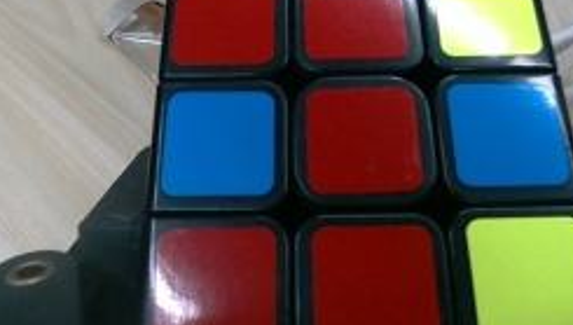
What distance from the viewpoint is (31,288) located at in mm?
63

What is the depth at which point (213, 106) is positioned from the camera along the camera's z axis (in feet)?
0.21

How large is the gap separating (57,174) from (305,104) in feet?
0.76

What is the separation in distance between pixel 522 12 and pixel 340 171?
0.107ft

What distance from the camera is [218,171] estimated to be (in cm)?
6.1

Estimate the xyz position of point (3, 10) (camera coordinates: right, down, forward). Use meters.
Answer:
(-0.171, -0.092, 0.305)

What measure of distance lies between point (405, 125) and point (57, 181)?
23.7cm

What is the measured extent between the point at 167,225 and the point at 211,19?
28 millimetres

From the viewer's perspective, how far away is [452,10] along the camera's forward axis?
6.6cm

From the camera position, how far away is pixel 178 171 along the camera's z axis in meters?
0.06

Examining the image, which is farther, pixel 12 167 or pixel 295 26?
pixel 12 167

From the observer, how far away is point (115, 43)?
30.0cm

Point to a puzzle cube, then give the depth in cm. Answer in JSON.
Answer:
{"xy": [370, 167], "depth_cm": 6.0}

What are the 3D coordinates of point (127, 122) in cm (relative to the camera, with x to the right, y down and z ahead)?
(-8.6, -2.2, 27.6)

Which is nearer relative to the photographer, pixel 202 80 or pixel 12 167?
pixel 202 80

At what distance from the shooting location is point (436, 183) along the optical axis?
2.37 inches

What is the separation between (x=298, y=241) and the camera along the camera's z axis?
58mm

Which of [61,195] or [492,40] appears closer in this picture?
[492,40]
